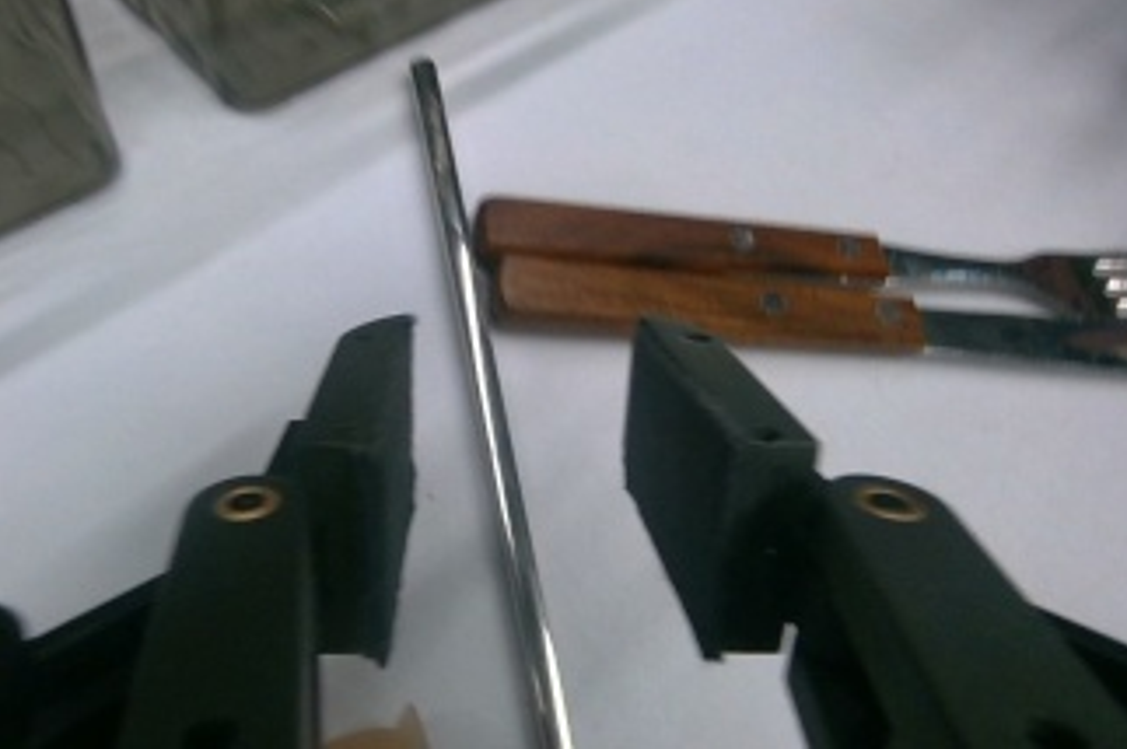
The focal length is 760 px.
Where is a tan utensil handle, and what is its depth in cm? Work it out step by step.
Pixel: (533, 229)
Edge pixels: (477, 231), (879, 249)
Apparent size = sqrt((879 - 477)^2 + (249 - 231)^2) = 402 px
True size: about 9.7 cm
Depth = focal length * true size / apparent size = 760 * 9.7 / 402 = 18.3 cm
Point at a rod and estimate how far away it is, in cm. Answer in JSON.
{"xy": [533, 635], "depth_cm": 13.5}
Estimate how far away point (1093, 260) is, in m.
0.192
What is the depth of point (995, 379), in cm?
17.8
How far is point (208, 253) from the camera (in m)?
0.171
